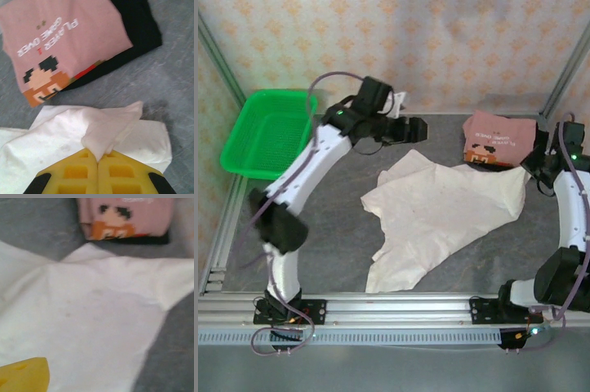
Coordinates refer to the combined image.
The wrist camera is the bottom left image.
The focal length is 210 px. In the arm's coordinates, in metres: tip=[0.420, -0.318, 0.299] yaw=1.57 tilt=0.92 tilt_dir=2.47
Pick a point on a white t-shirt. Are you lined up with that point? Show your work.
White t-shirt: at (84, 315)
Going straight down, the gripper lands at: (7, 341)
Error right in the picture ~ 0.132 m
Error up in the picture ~ 0.043 m
Picture right, in the arm's axes = (cos(yaw), sin(yaw)) = (cos(1.57), sin(1.57)) = (0.001, 1.000)
Picture up, in the arm's axes = (-sin(yaw), cos(yaw)) = (-1.000, 0.001)
Move = error right * picture right + error up * picture up = 0.132 * (0.001, 1.000) + 0.043 * (-1.000, 0.001) = (-0.043, 0.132) m
Target = tip + move = (0.420, -0.318) + (-0.043, 0.132) = (0.377, -0.186) m
Length of the move = sqrt((-0.043)**2 + 0.132**2) = 0.139 m
Lined up (within 0.02 m)? 0.139 >= 0.02, so no
